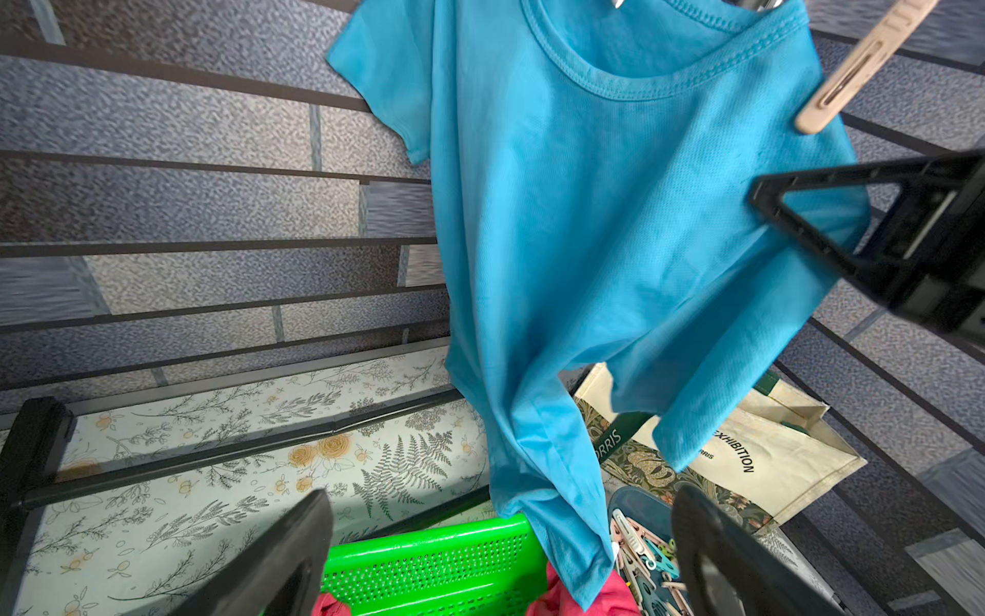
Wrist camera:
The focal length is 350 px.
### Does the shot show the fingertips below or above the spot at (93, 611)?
above

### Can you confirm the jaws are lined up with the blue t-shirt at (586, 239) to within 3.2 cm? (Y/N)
N

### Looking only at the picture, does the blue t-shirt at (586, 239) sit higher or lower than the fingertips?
higher

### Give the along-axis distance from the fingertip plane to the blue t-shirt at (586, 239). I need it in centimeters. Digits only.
22.8

